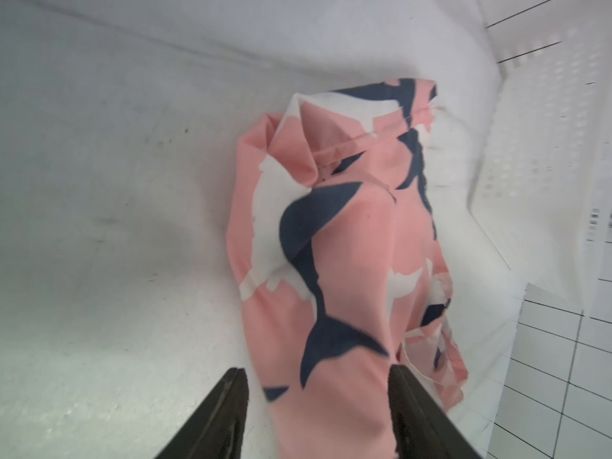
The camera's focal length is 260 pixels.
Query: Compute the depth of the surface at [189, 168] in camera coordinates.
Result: 11.5 centimeters.
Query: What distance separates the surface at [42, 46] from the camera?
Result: 8.3 centimeters.
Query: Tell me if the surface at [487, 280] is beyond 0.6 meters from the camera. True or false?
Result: False.
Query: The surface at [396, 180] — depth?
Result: 15.7 centimeters.
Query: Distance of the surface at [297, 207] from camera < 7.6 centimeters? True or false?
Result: False.
